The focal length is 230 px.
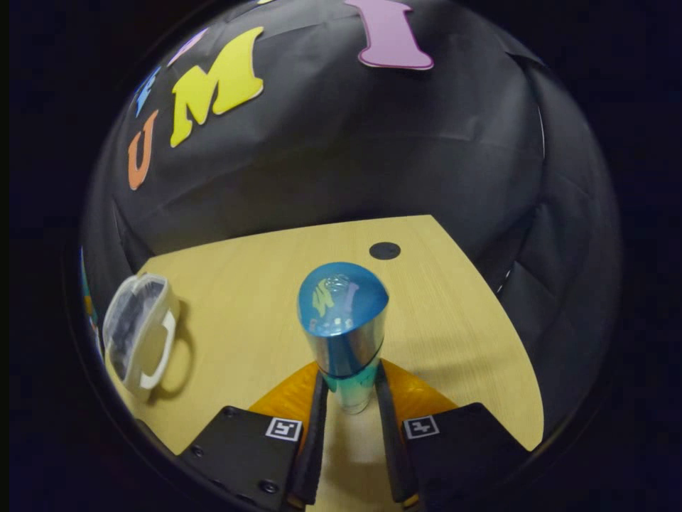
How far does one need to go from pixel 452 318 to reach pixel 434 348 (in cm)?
5.6

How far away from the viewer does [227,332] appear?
0.934ft

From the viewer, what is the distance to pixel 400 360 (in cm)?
21.3

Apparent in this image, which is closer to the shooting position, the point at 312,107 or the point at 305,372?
the point at 305,372

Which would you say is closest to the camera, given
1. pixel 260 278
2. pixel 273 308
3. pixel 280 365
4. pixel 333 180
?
pixel 280 365

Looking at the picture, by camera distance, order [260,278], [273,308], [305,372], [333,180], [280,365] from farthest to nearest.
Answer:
[333,180], [260,278], [273,308], [280,365], [305,372]

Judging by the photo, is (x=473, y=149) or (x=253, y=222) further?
(x=253, y=222)

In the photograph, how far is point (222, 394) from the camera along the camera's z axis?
0.623 ft

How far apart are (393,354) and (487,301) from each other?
0.16 metres

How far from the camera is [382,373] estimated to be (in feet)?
0.37

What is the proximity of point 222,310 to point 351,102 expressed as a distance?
534 mm

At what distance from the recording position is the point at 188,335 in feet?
0.92

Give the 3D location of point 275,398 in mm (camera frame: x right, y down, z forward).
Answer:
(-36, 83, 89)

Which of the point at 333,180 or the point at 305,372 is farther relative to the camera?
the point at 333,180

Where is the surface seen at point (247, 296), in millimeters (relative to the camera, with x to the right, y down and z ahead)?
(-161, 78, 352)

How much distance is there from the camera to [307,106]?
1.242 ft

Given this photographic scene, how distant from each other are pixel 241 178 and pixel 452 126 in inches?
20.95

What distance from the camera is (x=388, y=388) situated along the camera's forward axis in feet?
0.32

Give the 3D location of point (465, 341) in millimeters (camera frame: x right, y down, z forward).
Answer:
(145, 114, 212)

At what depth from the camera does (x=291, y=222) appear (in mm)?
568

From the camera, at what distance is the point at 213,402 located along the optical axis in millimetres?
177

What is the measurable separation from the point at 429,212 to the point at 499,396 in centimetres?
51.4

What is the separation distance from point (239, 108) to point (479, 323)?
654mm
